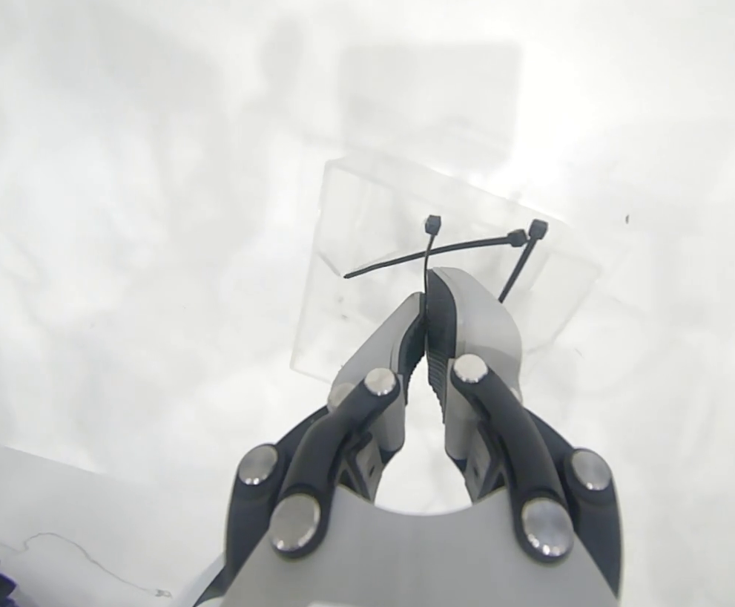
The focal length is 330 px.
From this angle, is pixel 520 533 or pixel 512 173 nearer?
pixel 520 533

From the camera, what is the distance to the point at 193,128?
158 millimetres

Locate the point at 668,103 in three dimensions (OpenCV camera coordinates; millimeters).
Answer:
(104, -69, 94)

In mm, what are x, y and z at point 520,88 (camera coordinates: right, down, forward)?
(56, -78, 108)

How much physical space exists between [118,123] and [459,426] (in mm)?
194

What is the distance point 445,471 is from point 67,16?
29.8cm

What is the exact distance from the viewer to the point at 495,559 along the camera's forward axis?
0.062 metres

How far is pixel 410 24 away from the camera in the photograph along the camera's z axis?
0.111 meters

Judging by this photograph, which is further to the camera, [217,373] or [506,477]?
[217,373]

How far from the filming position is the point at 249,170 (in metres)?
0.159

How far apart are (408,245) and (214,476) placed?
10.80 inches

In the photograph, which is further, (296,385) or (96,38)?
(296,385)

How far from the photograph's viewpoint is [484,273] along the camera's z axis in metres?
0.144

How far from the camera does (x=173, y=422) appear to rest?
0.931 ft

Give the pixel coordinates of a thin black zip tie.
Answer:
(430, 249)

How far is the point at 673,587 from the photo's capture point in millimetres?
215

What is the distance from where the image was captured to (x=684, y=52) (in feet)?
0.287

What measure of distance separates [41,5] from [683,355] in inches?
12.37

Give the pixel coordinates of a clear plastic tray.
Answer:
[359,220]
